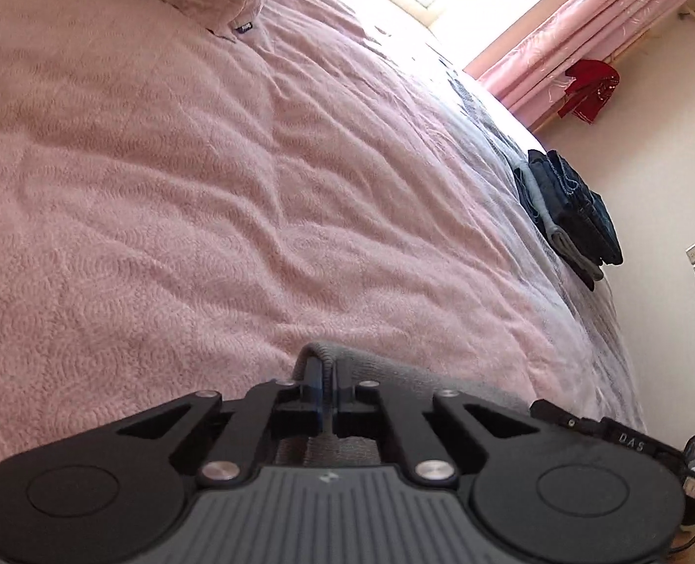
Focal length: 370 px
Estimate how far from the lens the spot at pixel x=633, y=223 is. Reply in plain English.
Answer:
Depth: 150.0 cm.
distance camera the spot at pixel x=530, y=387
Reply in plain English.
Answer:
Estimated at 36.5 cm.
Compute the norm of the vector from the spot at pixel x=250, y=427 to the spot at pixel x=167, y=214. Reply in plain English.
Answer:
The distance is about 17.6 cm.
Which object, the spot at pixel x=204, y=517 or the spot at pixel x=167, y=214, has more distance to the camera? Reply in plain English.
Answer:
The more distant is the spot at pixel x=167, y=214.
Between the spot at pixel x=250, y=427 and the spot at pixel x=224, y=362, how much farther out is the latter? Reply in plain English.
Answer:
Looks like 10.1 cm.
What is the depth value of the spot at pixel x=615, y=362? Reply in plain English.
Answer:
About 66.5 cm.
How far does the spot at pixel x=204, y=517 sit from the spot at pixel x=615, y=362? Reply in plain English.
Answer:
91.1 cm or so.
